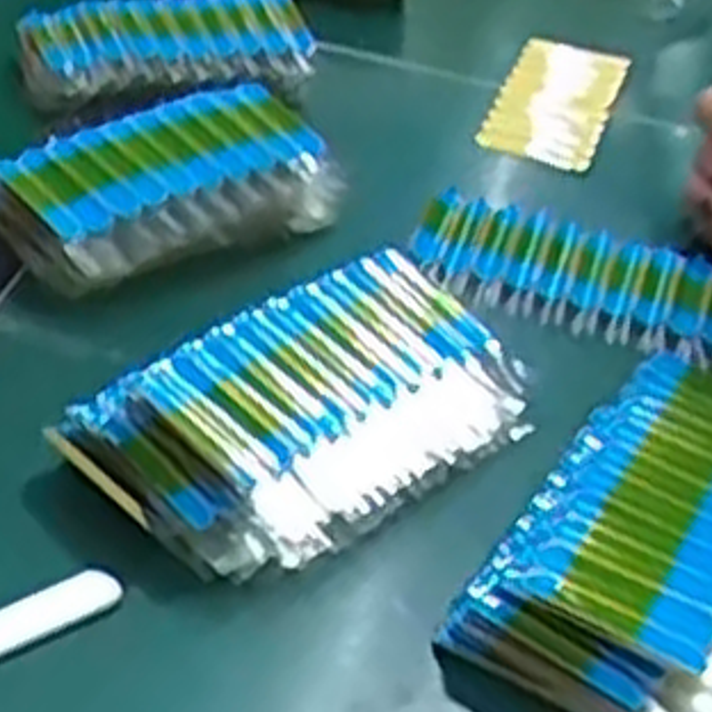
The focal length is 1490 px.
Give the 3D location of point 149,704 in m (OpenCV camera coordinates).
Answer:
(-0.066, 0.110, 0.471)

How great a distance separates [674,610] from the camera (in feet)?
1.678

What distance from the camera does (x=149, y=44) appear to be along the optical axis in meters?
0.796

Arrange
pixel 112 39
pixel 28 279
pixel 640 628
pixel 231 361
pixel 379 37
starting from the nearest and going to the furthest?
1. pixel 640 628
2. pixel 231 361
3. pixel 28 279
4. pixel 112 39
5. pixel 379 37

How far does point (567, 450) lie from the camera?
1.962 ft

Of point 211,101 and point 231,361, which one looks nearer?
point 231,361

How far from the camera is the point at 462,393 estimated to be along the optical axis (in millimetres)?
598

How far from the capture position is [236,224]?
67.9 cm

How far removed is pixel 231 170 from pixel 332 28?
0.282 m

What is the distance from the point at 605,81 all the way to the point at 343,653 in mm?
472

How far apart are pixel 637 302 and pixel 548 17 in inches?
15.72

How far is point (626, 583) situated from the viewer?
0.516m

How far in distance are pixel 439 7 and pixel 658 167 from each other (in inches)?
13.26

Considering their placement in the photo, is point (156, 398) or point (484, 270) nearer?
point (156, 398)

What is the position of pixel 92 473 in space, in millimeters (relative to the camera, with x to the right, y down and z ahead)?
(-96, 43, 537)

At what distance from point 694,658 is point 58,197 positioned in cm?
33.3

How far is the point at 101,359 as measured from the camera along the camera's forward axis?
61.4 centimetres

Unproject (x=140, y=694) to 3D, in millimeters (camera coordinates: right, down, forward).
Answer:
(-69, 108, 473)

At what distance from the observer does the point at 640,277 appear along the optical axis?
0.719 meters

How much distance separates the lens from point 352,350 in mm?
580

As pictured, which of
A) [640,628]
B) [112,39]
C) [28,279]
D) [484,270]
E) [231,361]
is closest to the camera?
[640,628]
